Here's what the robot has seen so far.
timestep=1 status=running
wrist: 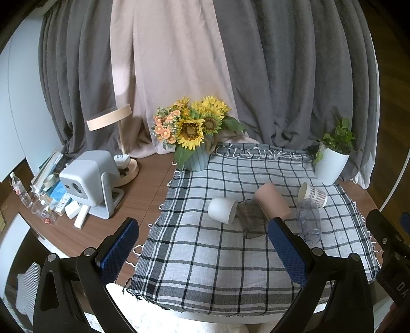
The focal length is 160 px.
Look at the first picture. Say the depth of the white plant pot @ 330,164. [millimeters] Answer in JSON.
{"estimate_mm": 449}
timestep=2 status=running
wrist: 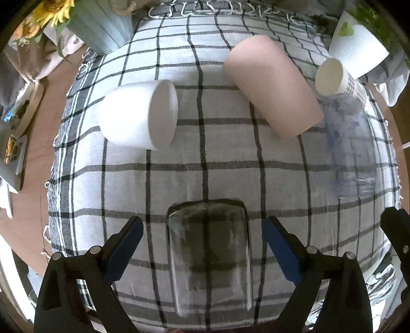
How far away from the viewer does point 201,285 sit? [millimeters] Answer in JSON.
{"estimate_mm": 138}
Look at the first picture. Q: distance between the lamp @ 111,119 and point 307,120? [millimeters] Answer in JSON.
{"estimate_mm": 734}
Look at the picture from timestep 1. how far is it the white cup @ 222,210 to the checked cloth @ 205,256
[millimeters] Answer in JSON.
{"estimate_mm": 124}
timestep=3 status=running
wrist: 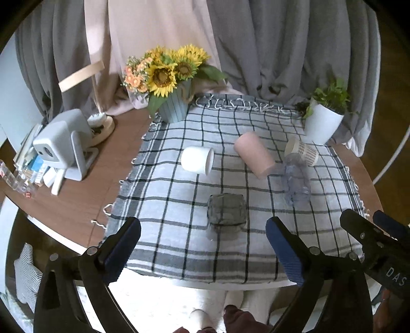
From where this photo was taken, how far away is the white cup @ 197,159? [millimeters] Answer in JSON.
{"estimate_mm": 349}
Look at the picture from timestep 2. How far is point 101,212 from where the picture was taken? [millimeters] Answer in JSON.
{"estimate_mm": 155}
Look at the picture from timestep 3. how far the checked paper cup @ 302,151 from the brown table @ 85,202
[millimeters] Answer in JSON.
{"estimate_mm": 624}
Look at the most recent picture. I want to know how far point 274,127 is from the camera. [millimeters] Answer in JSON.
{"estimate_mm": 530}
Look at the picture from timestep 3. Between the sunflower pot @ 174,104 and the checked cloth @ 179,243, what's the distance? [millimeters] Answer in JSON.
{"estimate_mm": 416}
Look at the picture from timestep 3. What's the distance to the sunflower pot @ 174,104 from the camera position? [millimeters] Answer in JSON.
{"estimate_mm": 481}
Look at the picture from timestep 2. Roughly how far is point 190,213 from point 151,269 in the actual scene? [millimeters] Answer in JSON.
{"estimate_mm": 80}
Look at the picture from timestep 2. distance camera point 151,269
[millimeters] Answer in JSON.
{"estimate_mm": 143}
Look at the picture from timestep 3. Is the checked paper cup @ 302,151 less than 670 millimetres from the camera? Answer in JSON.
{"estimate": true}
